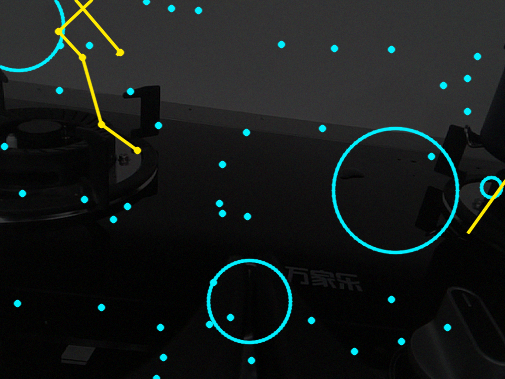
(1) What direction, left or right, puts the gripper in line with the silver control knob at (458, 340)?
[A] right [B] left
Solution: A
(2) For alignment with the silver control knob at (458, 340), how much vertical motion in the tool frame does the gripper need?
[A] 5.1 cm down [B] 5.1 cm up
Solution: A
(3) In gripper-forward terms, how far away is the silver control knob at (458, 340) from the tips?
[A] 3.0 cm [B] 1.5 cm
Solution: A
